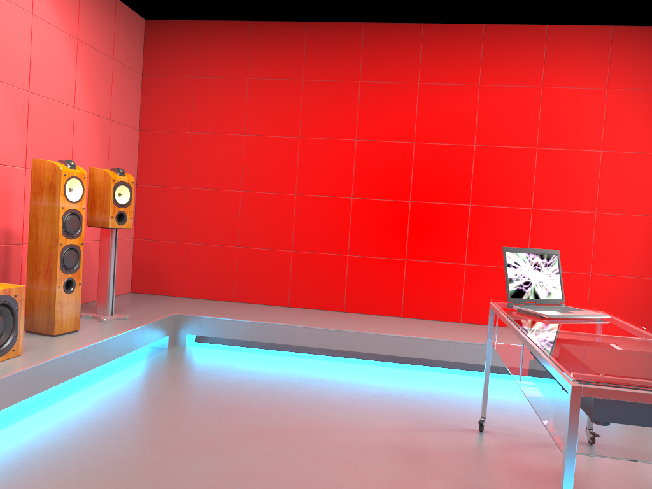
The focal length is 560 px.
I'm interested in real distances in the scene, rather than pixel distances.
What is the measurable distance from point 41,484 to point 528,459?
81.3 inches

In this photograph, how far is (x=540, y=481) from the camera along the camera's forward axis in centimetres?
239

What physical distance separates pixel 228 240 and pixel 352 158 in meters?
1.32

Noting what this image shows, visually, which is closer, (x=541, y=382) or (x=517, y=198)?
(x=541, y=382)

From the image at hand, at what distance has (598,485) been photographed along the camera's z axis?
2.40 m

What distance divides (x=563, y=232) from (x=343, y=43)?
8.00 feet

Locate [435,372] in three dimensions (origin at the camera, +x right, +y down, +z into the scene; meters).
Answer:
(0.79, 0.92, 4.07)

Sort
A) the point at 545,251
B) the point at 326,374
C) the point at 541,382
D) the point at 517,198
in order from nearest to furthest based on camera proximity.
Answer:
the point at 541,382
the point at 545,251
the point at 326,374
the point at 517,198

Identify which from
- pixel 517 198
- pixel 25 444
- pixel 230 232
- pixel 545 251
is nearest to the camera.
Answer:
pixel 25 444

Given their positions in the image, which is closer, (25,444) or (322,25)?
(25,444)

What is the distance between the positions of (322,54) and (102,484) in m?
3.85

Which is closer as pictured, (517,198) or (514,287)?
(514,287)

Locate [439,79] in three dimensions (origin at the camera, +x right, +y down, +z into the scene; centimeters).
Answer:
(95, -139, 475)

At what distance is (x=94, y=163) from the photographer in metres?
4.50

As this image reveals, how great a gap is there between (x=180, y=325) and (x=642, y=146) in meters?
3.91

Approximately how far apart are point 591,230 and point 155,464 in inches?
150

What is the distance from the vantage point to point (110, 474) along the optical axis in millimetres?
2205

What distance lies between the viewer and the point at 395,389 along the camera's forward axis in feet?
11.7

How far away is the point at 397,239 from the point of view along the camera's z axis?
484 centimetres

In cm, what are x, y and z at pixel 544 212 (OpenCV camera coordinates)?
(180, -26, 465)

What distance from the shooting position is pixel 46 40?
3.83 m

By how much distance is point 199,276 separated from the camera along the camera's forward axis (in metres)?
5.13

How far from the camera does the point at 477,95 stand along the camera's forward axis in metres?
4.70
